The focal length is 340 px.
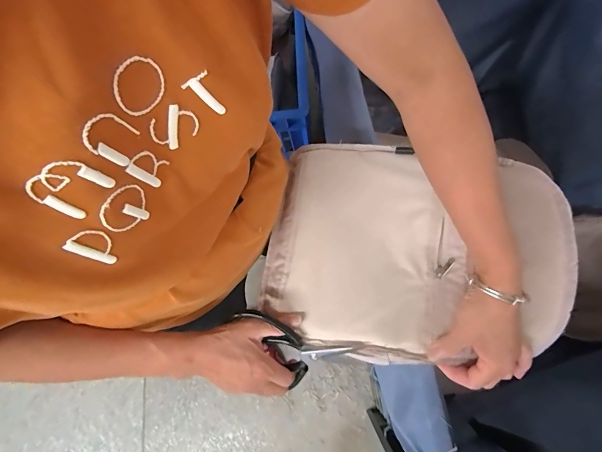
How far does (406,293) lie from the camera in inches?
16.47

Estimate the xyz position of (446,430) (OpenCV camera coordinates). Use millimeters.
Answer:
(196, 273, 441)

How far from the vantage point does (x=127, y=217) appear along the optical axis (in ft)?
0.754

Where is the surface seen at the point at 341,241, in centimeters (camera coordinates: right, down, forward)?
(5.7, 2.1, 45.7)

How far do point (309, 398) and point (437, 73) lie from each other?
108.9 centimetres

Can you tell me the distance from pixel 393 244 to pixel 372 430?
906 mm

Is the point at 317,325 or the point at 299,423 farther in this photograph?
the point at 299,423

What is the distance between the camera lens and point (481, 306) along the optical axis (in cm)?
32.4

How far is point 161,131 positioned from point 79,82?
0.189 feet

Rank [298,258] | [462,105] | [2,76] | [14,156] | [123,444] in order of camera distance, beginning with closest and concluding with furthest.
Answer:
1. [2,76]
2. [14,156]
3. [462,105]
4. [298,258]
5. [123,444]

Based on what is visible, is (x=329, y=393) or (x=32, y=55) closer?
(x=32, y=55)

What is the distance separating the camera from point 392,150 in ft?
1.561

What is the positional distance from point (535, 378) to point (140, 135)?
3.413 ft

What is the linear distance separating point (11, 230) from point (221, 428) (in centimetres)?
114.3

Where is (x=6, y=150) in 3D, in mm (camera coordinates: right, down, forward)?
(-137, -35, 170)

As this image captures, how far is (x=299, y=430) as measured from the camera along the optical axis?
43.09 inches

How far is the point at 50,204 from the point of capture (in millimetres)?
196

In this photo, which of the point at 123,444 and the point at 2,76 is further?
the point at 123,444

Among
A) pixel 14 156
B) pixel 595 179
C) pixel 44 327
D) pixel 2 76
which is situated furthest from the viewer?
pixel 595 179

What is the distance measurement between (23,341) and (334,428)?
984 mm

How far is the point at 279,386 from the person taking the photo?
436mm

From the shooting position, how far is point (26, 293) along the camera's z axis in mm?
204

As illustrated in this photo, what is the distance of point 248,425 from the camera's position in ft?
3.663
